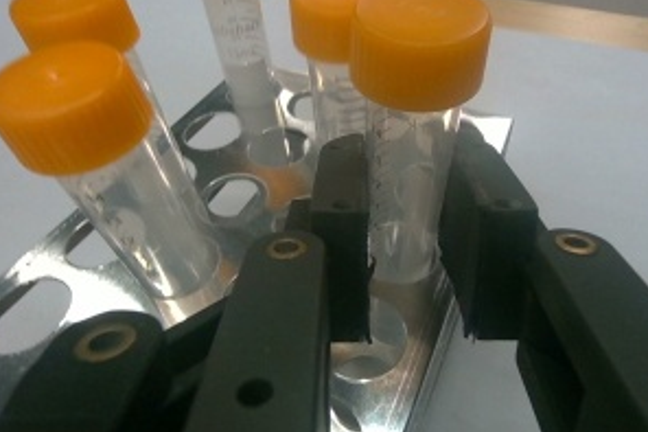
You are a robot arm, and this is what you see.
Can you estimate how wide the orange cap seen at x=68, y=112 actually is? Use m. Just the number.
0.020
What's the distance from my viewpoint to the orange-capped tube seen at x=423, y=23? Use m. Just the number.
0.059
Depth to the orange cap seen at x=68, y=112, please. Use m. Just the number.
0.067
